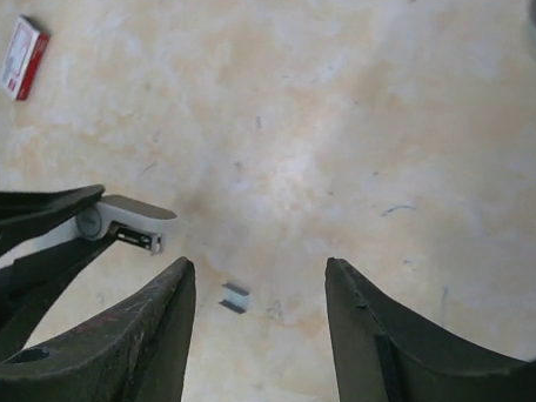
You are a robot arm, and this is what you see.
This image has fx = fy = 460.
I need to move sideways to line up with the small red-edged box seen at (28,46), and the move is 216 millimetres to the left.
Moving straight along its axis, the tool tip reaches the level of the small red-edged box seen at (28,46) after 291 millimetres.
